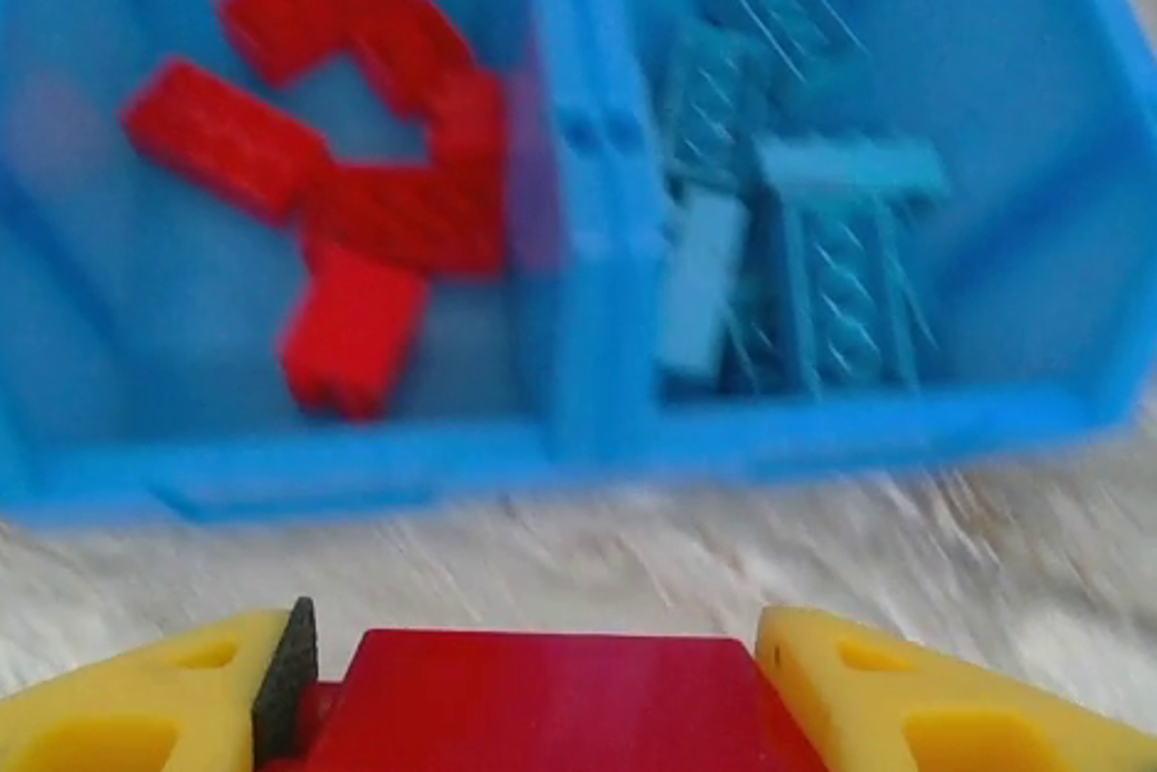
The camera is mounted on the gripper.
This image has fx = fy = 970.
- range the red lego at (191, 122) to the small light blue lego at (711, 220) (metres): 0.17
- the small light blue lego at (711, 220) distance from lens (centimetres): 31
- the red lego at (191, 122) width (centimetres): 3
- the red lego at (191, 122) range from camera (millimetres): 323
